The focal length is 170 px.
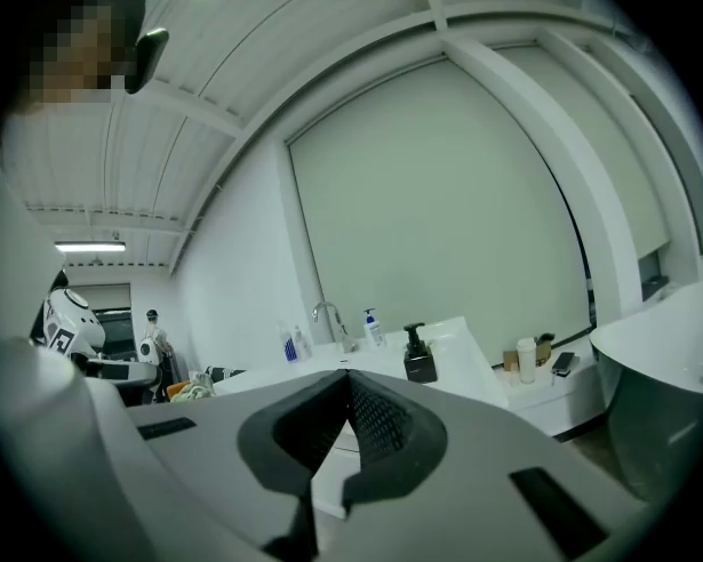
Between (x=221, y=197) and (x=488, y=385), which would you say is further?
(x=221, y=197)

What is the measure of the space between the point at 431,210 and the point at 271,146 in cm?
136.6

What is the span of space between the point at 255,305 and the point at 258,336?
9.37 inches

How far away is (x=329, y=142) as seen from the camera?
43.45 inches

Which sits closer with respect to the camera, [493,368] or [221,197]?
[493,368]

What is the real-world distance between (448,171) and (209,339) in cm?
278.3

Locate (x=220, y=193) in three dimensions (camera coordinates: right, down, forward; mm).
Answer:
(-1511, -1017, 1591)

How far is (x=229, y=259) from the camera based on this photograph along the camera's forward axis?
1.400 meters

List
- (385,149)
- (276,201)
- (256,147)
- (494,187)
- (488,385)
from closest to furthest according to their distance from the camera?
(488,385) < (494,187) < (385,149) < (276,201) < (256,147)

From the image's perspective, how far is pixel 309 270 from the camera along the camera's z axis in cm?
110.5

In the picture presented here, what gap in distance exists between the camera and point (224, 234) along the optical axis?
1.465 metres

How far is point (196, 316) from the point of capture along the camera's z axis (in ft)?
6.387

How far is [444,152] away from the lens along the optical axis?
0.770 metres

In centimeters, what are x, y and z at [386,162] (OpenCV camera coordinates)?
(21.2, -71.5, 91.8)

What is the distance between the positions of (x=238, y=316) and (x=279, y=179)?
1.162 metres

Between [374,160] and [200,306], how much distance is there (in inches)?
99.90

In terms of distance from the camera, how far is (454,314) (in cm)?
78.2

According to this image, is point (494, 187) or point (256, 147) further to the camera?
point (256, 147)

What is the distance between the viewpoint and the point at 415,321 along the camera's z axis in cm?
86.6

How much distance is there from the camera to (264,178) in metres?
1.174

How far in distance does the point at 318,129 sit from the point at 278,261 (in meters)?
1.150

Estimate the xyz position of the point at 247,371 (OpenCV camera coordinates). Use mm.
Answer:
(-546, 474, 761)

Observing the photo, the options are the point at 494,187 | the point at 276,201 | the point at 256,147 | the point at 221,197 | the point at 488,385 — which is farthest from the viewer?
the point at 221,197
